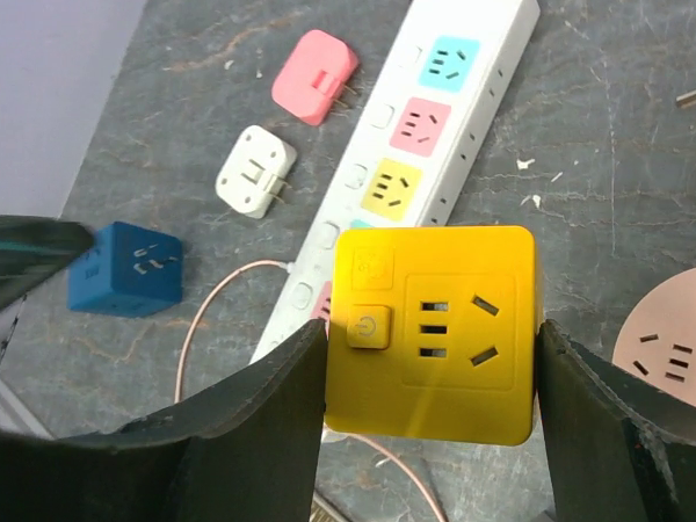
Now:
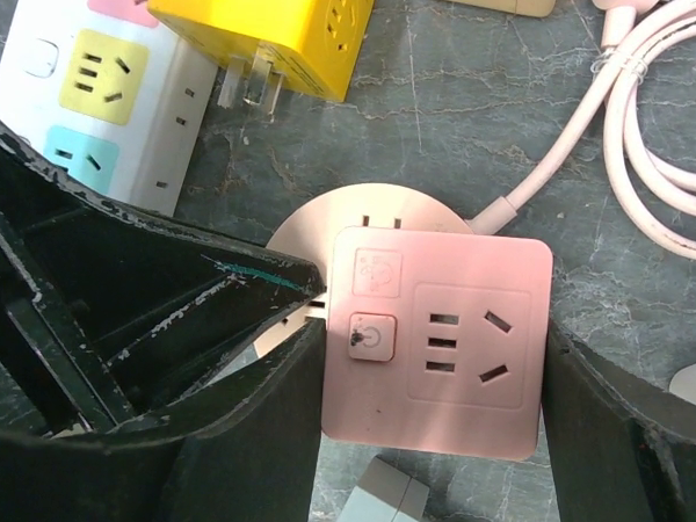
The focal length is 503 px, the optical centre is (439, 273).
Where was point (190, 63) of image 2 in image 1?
[446, 180]
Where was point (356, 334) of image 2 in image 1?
moved
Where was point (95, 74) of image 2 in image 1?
[385, 187]
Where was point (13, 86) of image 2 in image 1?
[335, 192]
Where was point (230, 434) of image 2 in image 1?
on the gripper
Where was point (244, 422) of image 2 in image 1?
on the gripper
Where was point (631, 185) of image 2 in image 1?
out of view
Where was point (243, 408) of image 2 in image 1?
on the gripper
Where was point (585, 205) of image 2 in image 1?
out of view
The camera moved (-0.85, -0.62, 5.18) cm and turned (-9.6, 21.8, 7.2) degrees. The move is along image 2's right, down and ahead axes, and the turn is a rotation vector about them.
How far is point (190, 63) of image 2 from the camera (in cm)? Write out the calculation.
Match in image 1: (446, 180)
Lens distortion: small
Corrected for the turn = (446, 180) rotated by (9.6, -21.8, -7.2) degrees = (222, 90)
Parallax in x = 222 − 190 = 32 px
Pixels from centre = 222 − 439 = -217 px
Depth = (focal length × move right − pixels from centre × move ahead) ÷ parallax = (503 × (-0.85) − (-217) × 5.18) ÷ 32 = (-427.55 − (-1124.06)) ÷ 32 = 696.51 ÷ 32 = 21.8 cm
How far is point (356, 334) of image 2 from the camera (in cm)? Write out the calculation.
Match in image 1: it moved, so can't triangulate
Depth by eye ≈ 13.2 cm
